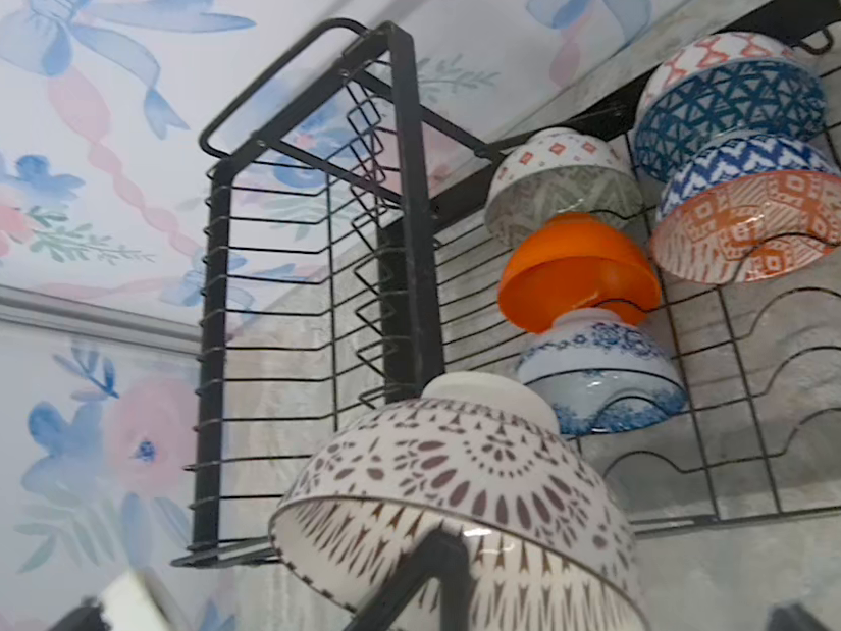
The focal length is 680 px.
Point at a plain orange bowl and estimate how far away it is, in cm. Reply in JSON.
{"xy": [580, 265], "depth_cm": 46.5}
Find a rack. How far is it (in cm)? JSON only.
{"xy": [838, 367], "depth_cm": 41.6}
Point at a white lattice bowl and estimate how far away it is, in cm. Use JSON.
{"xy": [538, 614], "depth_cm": 24.2}
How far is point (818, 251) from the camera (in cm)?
42.9
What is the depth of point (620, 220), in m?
0.498
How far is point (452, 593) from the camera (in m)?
0.241
